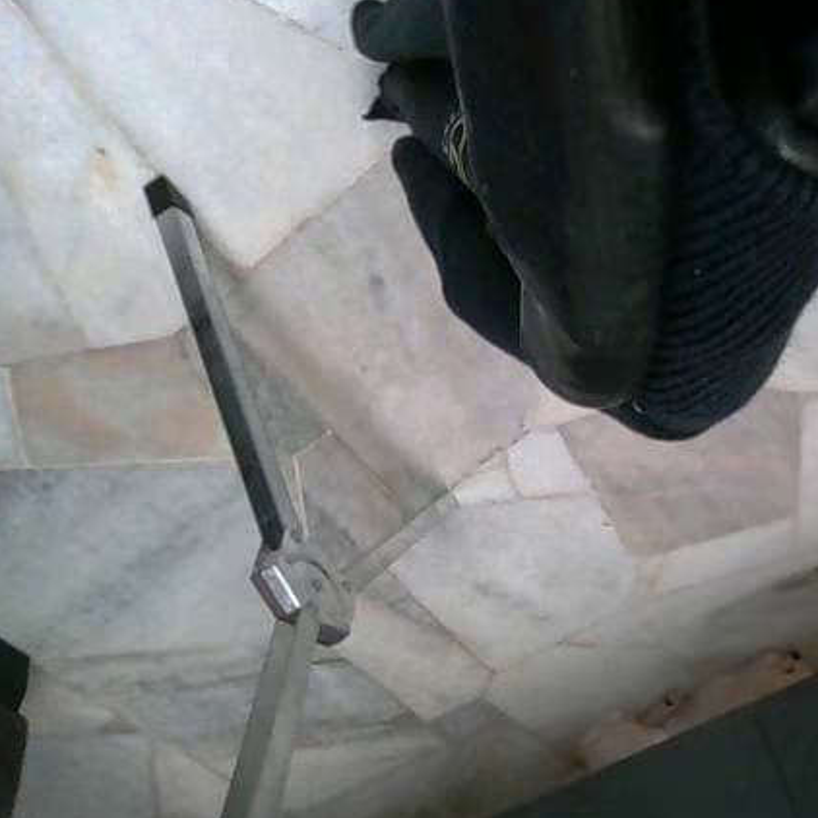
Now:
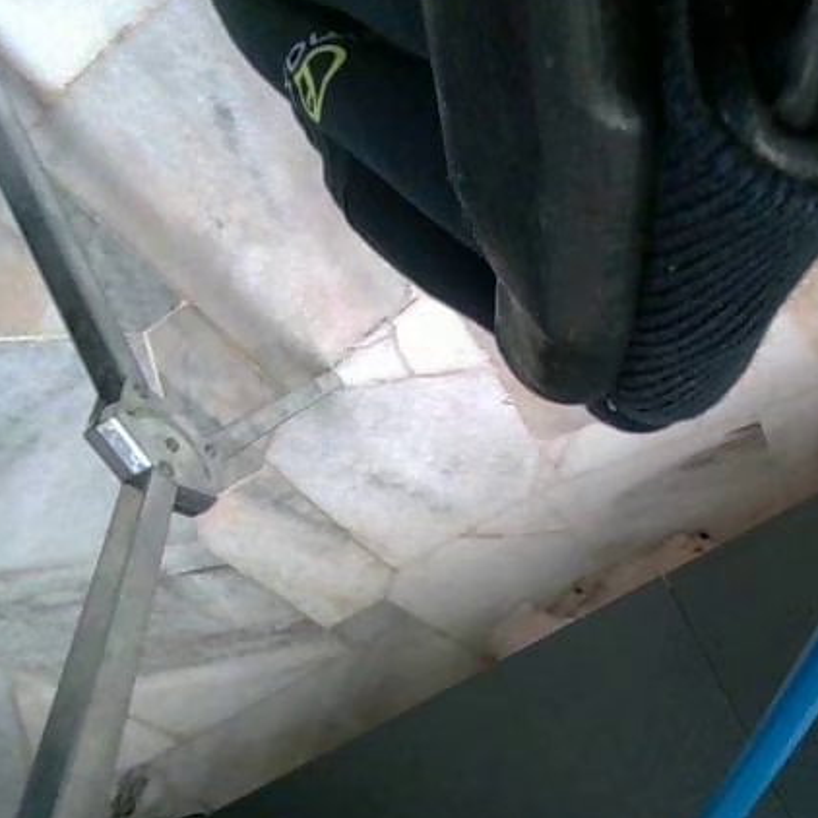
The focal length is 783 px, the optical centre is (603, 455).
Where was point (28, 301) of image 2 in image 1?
[205, 429]
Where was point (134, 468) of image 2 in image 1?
[287, 608]
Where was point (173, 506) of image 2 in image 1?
[315, 640]
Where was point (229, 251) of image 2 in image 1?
[370, 390]
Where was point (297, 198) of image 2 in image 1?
[431, 347]
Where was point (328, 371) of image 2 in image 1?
[446, 493]
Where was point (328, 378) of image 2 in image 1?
[446, 500]
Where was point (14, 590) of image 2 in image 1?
[165, 670]
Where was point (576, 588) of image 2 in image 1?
[666, 699]
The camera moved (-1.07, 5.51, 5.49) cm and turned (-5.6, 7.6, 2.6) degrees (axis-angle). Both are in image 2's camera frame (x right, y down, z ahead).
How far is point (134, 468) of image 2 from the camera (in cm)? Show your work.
Match in image 1: (287, 608)
Lens distortion: small
Corrected for the turn = (287, 608) rotated by (5.6, -7.6, -2.6) degrees = (171, 554)
Parallax in y = 554 - 468 = 86 px
Pixels from centre = 554 - 455 = 99 px
Depth = (focal length * move down - pixels from centre * move ahead) / parallax = (783 * 5.51 - 99 * 5.49) / 86 = (4314.33 - 543.51) / 86 = 3770.82 / 86 = 43.8 cm
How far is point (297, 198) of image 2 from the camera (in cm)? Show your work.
Match in image 1: (431, 347)
Lens distortion: small
Corrected for the turn = (431, 347) rotated by (5.6, -7.6, -2.6) degrees = (307, 273)
Parallax in y = 273 - 198 = 75 px
Pixels from centre = 273 - 455 = -182 px
Depth = (focal length * move down - pixels from centre * move ahead) / parallax = (783 * 5.51 - (-182) * 5.49) / 75 = (4314.33 - (-999.18)) / 75 = 5313.51 / 75 = 70.8 cm
